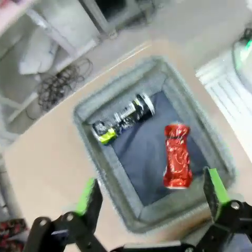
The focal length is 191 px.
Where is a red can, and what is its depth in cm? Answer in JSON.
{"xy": [177, 154], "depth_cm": 34.5}
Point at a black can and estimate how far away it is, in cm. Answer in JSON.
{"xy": [125, 118], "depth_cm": 38.4}
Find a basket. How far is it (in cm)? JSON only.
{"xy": [88, 131], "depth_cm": 39.3}
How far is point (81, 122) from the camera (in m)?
0.377
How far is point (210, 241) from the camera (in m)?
0.074
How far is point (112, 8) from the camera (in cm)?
141.8
